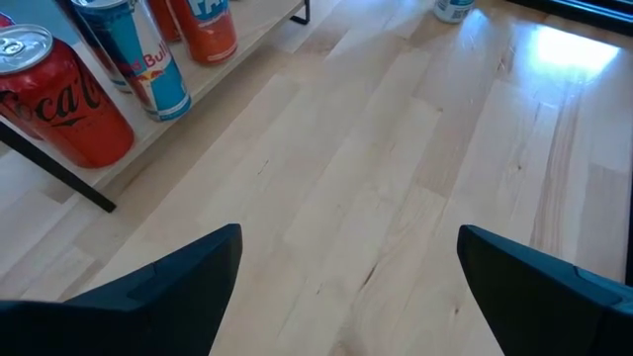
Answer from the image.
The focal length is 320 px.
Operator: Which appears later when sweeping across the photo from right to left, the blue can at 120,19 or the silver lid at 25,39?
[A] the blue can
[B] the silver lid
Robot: B
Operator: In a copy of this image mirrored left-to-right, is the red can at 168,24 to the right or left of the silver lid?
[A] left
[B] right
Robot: A
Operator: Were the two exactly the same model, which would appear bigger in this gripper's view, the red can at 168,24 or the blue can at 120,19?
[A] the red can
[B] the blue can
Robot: B
